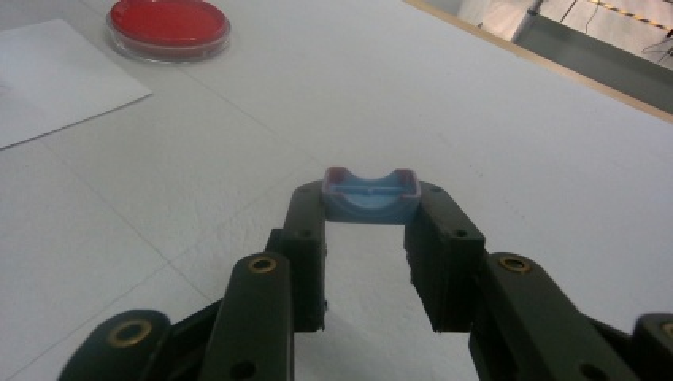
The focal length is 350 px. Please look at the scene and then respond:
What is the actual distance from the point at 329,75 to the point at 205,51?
0.289ft

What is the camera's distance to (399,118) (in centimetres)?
24.0

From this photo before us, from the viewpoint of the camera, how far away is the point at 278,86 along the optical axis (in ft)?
0.77

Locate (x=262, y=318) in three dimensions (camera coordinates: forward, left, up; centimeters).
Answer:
(5.3, 1.1, -2.0)

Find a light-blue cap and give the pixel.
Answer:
(370, 194)

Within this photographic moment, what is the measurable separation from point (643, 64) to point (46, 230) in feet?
5.86

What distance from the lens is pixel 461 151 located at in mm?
228

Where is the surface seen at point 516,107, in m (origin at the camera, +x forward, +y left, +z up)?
(0.287, -0.151, 0.069)

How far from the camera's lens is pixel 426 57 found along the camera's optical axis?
0.31m

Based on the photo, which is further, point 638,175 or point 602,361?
point 638,175

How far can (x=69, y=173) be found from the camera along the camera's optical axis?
15.5cm

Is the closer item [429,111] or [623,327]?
[623,327]

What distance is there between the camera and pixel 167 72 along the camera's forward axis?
0.22 meters

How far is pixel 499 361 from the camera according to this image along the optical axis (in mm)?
62

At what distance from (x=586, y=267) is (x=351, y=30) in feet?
0.86

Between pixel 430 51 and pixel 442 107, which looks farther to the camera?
pixel 430 51

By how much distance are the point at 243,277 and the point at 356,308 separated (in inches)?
3.45

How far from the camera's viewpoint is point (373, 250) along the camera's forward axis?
16.2 cm
